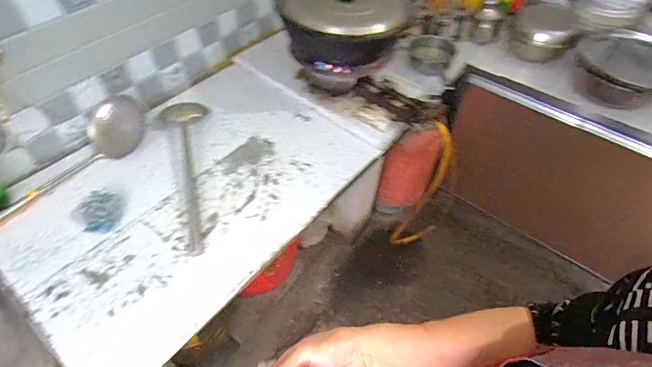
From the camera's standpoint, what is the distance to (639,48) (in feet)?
3.562

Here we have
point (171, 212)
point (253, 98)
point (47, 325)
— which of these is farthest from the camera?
point (253, 98)

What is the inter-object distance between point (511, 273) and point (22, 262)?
160.2cm

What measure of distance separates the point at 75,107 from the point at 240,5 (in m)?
0.591

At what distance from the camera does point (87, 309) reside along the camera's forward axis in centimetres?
74.2

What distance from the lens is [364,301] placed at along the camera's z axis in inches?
63.32

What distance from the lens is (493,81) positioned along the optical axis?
126.0 cm

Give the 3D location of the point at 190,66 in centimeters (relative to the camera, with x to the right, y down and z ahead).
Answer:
(-41.5, -36.0, 118.9)

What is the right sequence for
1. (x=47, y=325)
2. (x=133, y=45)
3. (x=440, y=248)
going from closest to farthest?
(x=47, y=325) → (x=133, y=45) → (x=440, y=248)

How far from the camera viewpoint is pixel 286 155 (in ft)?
3.384

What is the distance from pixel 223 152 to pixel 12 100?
0.468 meters

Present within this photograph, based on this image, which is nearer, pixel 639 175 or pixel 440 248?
pixel 639 175

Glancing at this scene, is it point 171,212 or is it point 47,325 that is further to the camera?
point 171,212

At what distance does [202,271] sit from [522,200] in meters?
1.208

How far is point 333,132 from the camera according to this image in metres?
1.097

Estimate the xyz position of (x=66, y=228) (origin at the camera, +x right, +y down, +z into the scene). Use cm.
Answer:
(-57.0, 9.9, 85.2)

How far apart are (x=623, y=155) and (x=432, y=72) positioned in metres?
0.646

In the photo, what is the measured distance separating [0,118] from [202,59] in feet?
1.819

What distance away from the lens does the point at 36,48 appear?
0.857m

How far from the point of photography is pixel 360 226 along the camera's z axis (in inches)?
64.39

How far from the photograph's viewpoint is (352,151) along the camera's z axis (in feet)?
3.474

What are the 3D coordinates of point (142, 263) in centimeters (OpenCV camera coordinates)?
(-38.5, 16.8, 81.1)

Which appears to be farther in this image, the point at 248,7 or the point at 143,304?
the point at 248,7
